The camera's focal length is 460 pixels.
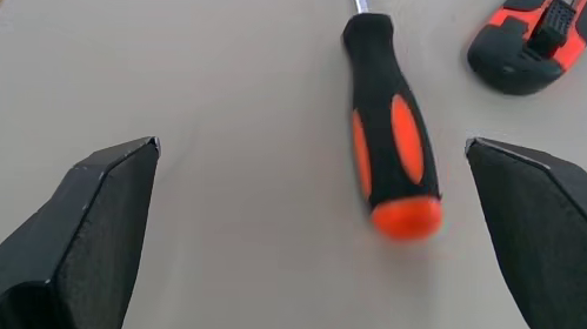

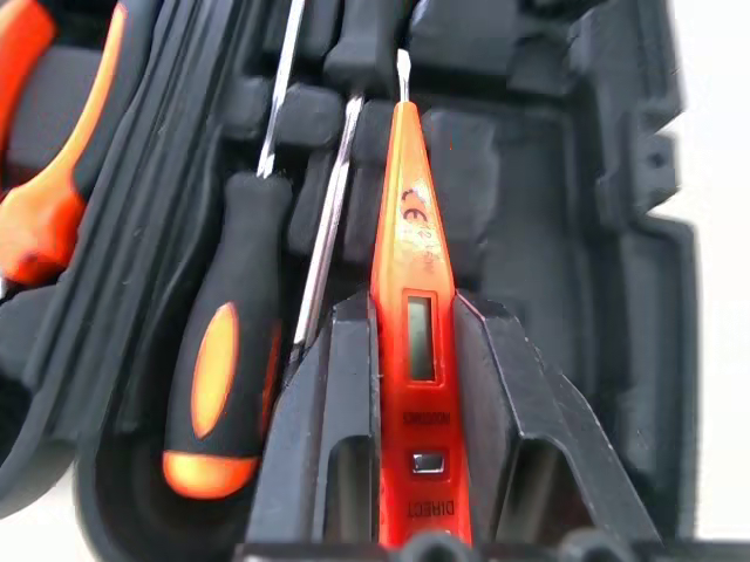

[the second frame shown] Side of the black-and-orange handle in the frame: left.
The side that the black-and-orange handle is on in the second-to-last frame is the right.
